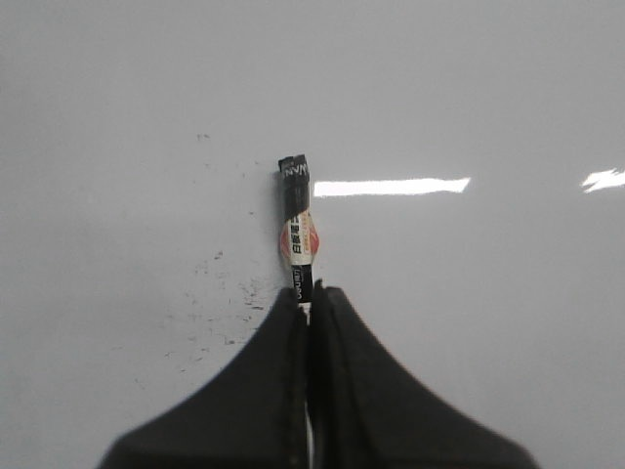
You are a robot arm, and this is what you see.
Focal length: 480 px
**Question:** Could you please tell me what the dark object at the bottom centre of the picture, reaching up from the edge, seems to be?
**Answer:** It looks like the dark, out-of-focus gripper of the robot or hand-held device.

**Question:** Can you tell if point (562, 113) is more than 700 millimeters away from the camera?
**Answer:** No.

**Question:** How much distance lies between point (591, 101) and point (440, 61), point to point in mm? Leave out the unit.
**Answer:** 123

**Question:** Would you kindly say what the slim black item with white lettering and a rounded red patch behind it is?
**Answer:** It looks like a black whiteboard marker with white printed characters on its barrel.

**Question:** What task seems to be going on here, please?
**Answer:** Reaching for a marker on a whiteboard

